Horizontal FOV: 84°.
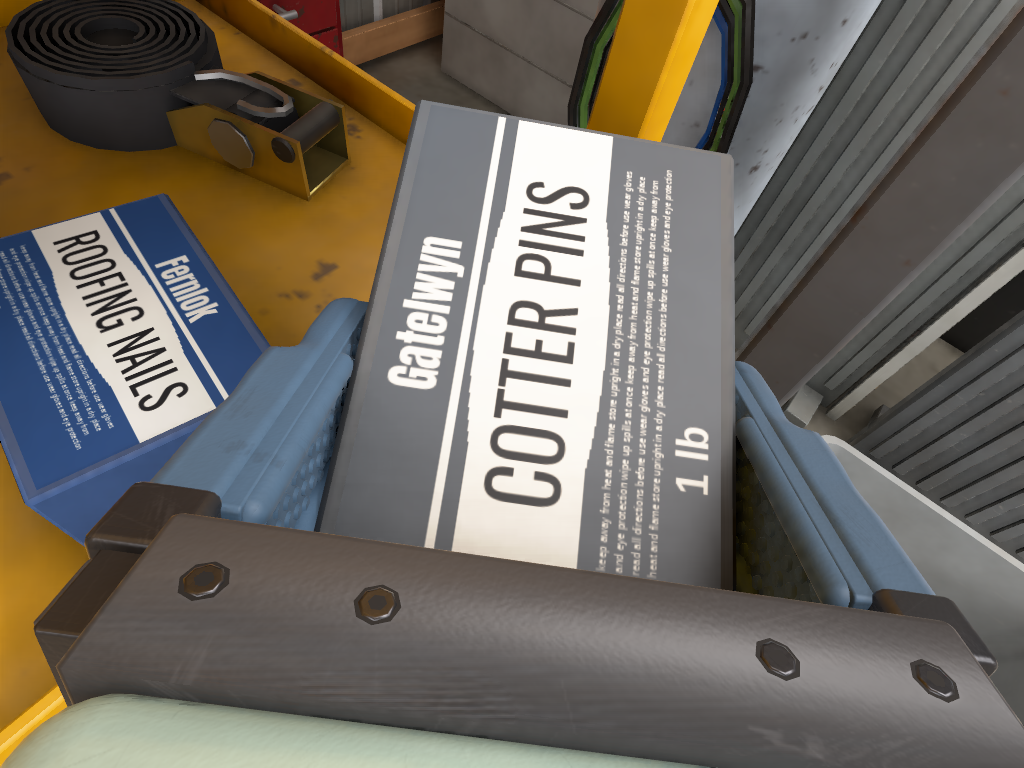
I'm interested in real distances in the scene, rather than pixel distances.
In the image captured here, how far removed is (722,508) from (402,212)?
0.320ft

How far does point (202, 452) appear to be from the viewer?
87 mm

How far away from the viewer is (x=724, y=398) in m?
0.126

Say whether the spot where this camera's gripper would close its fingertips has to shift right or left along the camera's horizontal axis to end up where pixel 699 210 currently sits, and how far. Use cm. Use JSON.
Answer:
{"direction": "right", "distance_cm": 4.0}

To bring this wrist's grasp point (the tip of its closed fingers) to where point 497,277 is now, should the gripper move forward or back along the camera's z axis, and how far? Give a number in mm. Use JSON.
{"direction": "back", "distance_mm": 23}

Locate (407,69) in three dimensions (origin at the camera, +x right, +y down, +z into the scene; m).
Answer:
(-0.380, -1.142, 2.060)

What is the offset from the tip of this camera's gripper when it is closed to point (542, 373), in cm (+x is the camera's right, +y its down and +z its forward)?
(0.0, 0.0, -3.0)

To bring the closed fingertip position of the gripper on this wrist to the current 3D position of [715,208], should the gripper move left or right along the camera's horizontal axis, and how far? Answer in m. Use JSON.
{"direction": "right", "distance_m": 0.044}

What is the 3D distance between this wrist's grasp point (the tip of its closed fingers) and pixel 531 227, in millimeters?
40

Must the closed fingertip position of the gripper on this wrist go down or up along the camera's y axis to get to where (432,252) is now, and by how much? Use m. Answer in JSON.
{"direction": "up", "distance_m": 0.028}

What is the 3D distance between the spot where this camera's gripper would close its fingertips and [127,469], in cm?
14.0

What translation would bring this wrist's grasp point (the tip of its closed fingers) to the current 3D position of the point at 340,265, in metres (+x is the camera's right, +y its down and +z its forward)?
(-0.109, -0.068, 0.183)

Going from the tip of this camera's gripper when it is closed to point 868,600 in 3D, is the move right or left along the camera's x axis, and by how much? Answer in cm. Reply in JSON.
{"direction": "right", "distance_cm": 4.6}

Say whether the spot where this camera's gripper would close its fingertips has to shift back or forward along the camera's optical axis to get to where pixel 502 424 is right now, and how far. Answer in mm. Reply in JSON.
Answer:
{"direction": "back", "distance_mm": 34}

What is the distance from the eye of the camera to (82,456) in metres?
0.179

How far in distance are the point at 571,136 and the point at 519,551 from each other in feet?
0.339

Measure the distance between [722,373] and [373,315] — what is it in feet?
0.260

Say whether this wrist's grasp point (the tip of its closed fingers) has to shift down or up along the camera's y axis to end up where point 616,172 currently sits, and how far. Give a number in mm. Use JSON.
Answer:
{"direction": "up", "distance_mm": 51}

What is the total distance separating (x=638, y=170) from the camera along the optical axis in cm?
14.4

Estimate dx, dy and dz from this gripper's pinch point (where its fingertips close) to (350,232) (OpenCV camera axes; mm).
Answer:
(-108, -92, 199)
